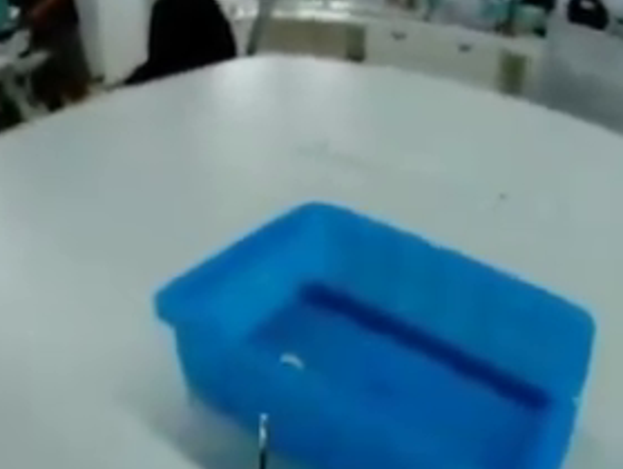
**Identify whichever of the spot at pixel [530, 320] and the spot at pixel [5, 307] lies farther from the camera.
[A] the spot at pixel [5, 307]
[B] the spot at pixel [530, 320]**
[A] the spot at pixel [5, 307]

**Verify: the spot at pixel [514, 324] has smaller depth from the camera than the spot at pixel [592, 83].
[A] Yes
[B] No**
[A] Yes

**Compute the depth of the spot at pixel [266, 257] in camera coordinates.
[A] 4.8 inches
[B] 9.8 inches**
[B] 9.8 inches

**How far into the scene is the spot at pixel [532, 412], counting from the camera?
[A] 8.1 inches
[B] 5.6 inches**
[A] 8.1 inches

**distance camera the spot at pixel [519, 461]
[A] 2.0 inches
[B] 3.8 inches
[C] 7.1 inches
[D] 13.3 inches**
[C] 7.1 inches

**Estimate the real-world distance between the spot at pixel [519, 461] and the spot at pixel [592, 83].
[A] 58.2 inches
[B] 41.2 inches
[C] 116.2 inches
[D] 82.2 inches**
[A] 58.2 inches

